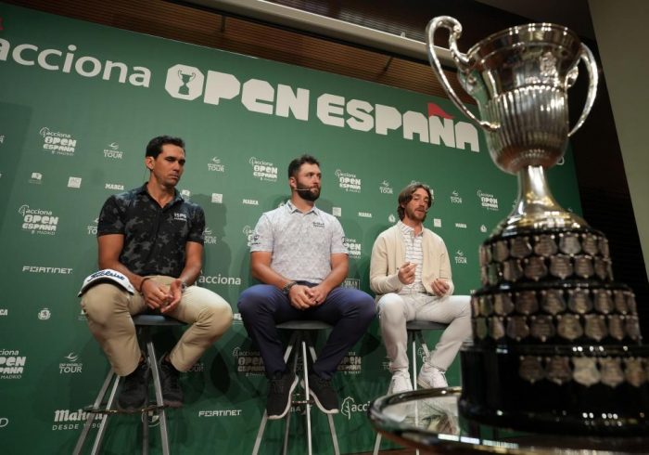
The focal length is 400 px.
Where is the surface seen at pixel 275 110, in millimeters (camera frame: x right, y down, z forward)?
(-378, -911, 3131)

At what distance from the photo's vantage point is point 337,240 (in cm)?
254

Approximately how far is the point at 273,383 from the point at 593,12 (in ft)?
13.4

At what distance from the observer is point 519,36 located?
65 cm

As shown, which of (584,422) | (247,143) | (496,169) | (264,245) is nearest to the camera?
(584,422)

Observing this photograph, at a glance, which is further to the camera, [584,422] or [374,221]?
[374,221]

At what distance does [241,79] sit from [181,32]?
1.97 ft

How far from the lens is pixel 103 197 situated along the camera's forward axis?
254cm

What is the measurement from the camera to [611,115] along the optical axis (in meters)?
3.91

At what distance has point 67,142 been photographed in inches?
101

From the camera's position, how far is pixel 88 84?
108 inches

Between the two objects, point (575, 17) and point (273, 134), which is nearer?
point (273, 134)

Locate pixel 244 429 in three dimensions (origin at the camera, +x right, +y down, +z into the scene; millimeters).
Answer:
(-472, 1186, 2371)

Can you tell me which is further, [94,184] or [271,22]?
[271,22]

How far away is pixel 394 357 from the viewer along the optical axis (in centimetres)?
206

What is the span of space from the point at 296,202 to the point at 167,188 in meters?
0.78

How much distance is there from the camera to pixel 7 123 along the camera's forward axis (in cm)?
250

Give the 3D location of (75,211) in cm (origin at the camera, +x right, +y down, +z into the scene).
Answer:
(-153, -10, 247)

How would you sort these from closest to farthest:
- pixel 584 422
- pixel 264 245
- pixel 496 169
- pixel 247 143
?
pixel 584 422 < pixel 264 245 < pixel 247 143 < pixel 496 169

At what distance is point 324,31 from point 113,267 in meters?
2.41

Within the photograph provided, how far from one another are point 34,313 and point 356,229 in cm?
208

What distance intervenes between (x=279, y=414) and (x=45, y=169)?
206cm

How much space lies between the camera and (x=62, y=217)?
8.00 feet
